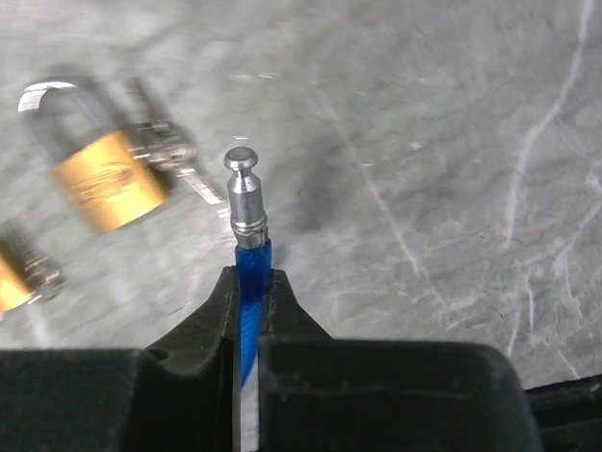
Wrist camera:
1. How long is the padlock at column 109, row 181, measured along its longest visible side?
About 5.8 cm.
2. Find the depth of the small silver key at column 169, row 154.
15.6 cm, roughly.
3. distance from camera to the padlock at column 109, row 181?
Maybe 15.6 cm.
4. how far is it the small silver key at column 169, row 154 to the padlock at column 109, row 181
It's about 2.4 cm.
